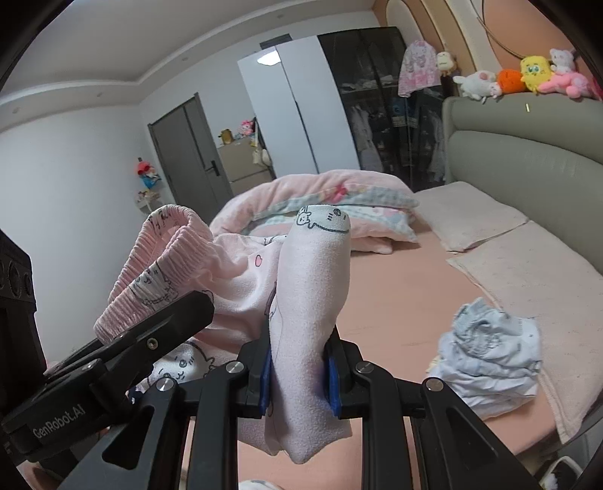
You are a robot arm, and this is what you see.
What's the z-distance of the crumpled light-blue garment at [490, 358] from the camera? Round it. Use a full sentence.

The crumpled light-blue garment at [490, 358] appears at a camera distance of 21 centimeters.

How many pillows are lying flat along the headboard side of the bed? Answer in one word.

Two

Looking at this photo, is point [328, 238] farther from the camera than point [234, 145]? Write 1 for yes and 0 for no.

0

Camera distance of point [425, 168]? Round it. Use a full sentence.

Point [425, 168] appears at a camera distance of 177 centimeters.

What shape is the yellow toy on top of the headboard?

Roughly square or boxy

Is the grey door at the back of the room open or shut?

The grey door is shut.

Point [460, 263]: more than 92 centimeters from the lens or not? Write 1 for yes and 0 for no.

0

